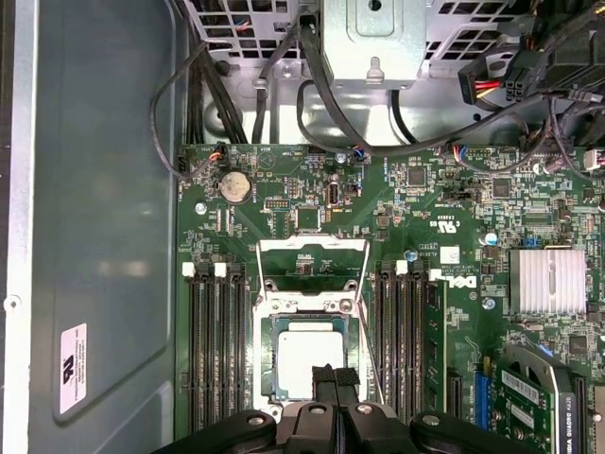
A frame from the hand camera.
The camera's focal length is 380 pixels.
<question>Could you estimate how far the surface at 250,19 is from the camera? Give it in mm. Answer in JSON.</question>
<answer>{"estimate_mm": 216}</answer>
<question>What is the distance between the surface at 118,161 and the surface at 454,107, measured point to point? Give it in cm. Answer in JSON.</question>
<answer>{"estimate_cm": 22.5}</answer>
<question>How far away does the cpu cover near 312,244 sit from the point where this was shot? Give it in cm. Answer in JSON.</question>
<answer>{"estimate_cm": 25.2}</answer>
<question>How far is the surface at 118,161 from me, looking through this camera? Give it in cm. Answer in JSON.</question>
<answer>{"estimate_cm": 17.7}</answer>
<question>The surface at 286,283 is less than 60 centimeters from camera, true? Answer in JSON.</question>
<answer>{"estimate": true}</answer>
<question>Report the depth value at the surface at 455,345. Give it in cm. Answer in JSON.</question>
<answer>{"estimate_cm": 25.1}</answer>
